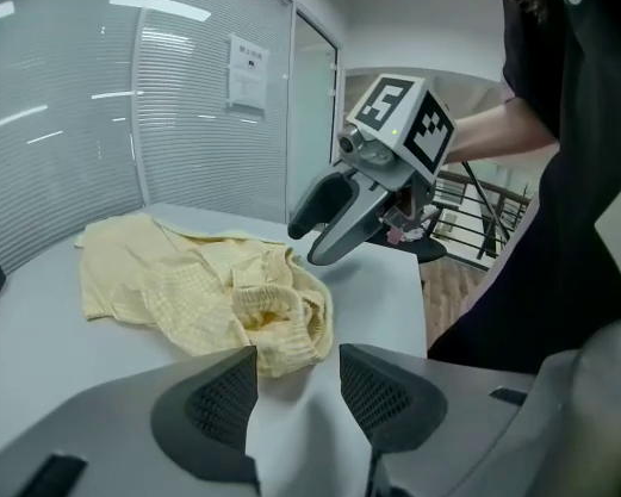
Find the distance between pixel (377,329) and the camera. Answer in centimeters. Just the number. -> 17.2
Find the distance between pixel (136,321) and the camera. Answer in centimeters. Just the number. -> 14.2
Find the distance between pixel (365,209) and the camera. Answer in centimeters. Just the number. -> 15.4
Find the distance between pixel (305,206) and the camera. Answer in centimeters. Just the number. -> 21.1
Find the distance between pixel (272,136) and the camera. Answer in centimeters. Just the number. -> 119.5
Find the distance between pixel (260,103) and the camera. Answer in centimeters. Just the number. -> 99.8
